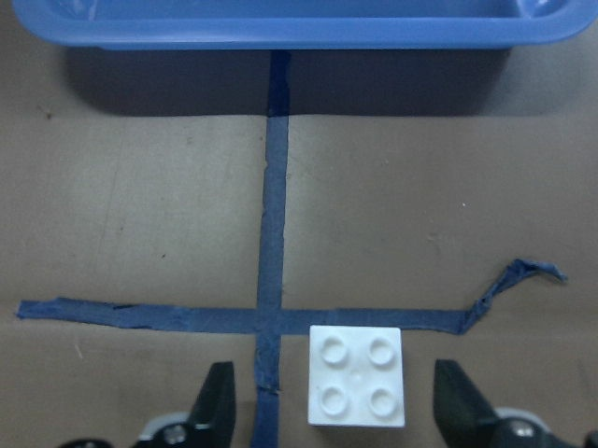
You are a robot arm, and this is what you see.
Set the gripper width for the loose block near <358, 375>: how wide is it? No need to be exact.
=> About 3 centimeters, judging by the image.
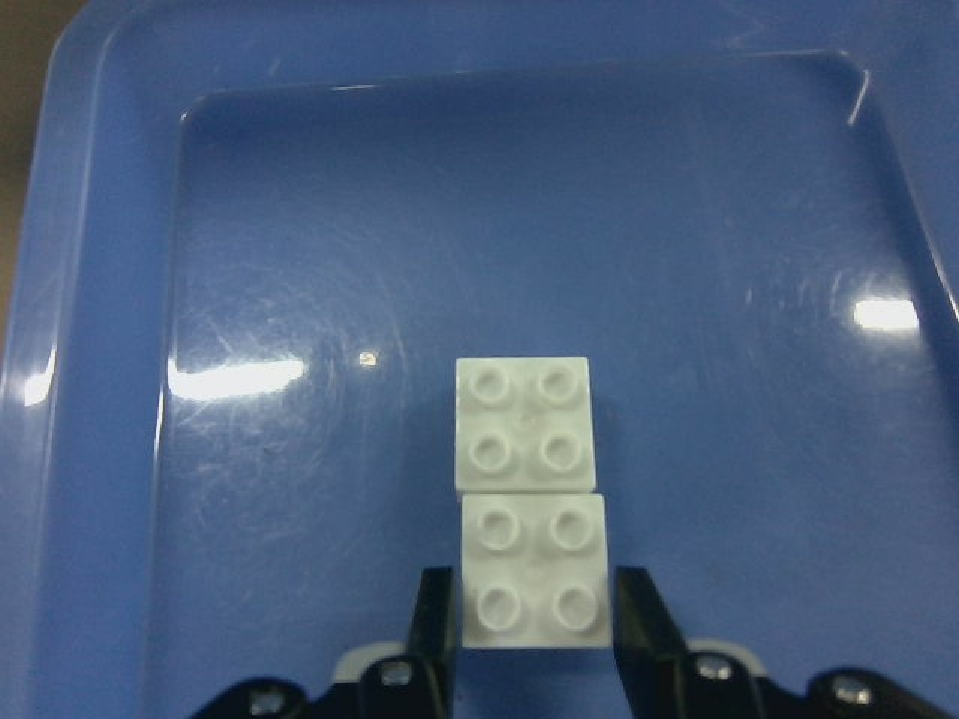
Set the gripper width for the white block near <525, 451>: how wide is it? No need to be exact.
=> About 3 centimeters, judging by the image.
